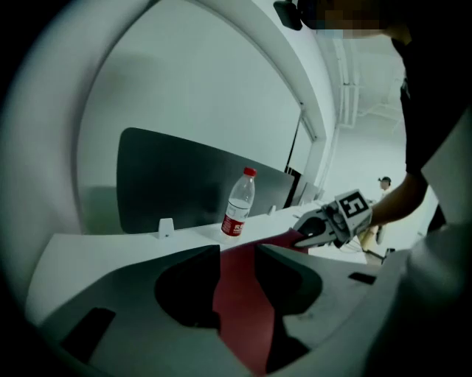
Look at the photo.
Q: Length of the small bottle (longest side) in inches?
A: 7.2
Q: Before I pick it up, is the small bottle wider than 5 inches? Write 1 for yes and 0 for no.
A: 0
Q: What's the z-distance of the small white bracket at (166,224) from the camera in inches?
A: 9.7
